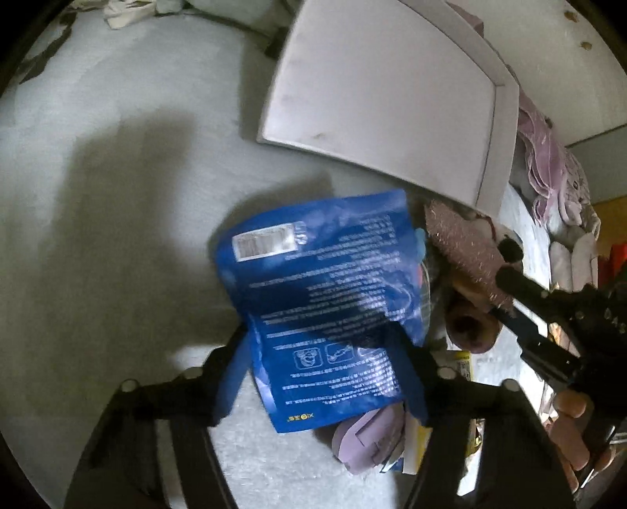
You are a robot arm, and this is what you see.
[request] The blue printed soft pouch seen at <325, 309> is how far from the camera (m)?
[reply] 0.108 m
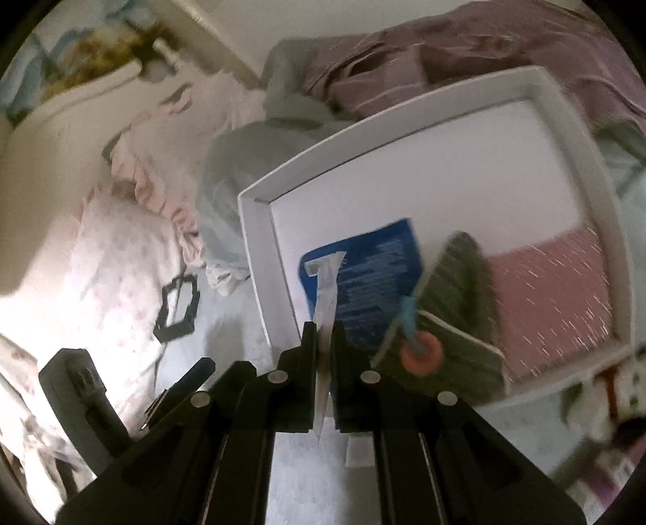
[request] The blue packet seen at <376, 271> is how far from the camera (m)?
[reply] 0.173 m
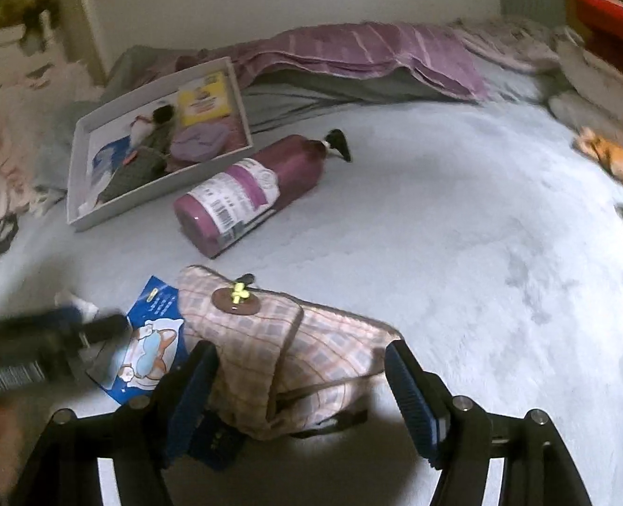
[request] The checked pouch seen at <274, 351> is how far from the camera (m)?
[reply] 0.112 m
